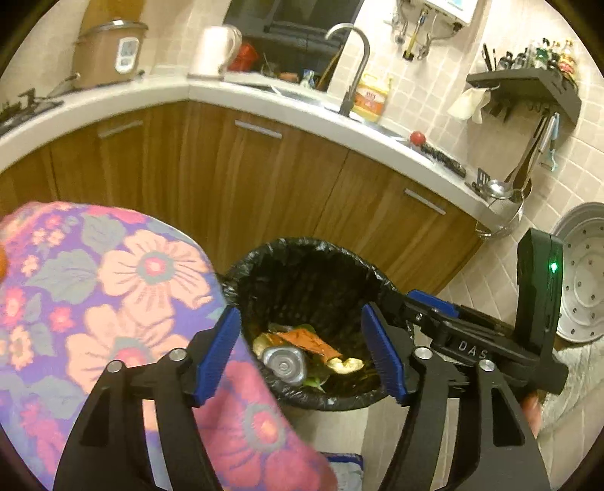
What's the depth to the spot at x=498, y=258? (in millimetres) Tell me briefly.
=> Maybe 492 millimeters.
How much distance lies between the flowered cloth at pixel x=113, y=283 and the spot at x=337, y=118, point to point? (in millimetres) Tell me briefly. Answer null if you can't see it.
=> Roughly 610 millimeters.
